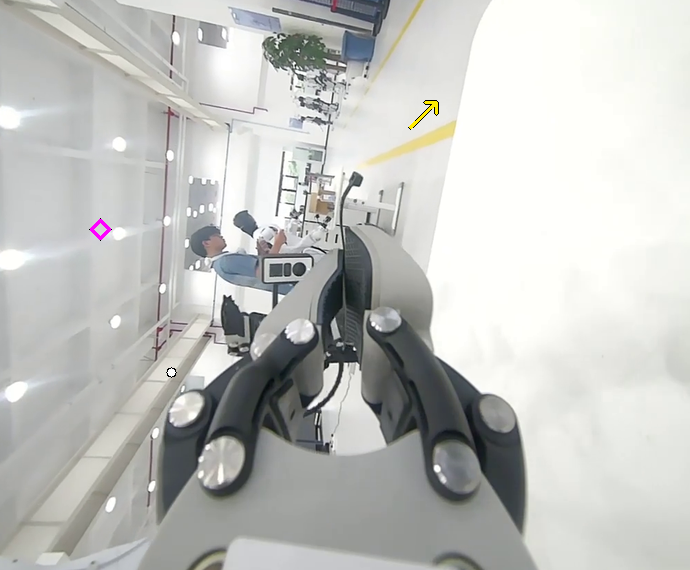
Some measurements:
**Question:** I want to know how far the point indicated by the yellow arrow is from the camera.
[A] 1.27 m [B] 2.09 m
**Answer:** [B] 2.09 m

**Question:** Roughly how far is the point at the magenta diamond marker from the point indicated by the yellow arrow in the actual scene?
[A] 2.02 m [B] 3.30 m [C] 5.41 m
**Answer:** [C] 5.41 m

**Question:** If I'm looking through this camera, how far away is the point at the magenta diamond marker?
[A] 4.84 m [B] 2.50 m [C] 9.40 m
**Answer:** [A] 4.84 m

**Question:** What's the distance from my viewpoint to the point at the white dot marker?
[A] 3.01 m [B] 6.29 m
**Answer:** [B] 6.29 m

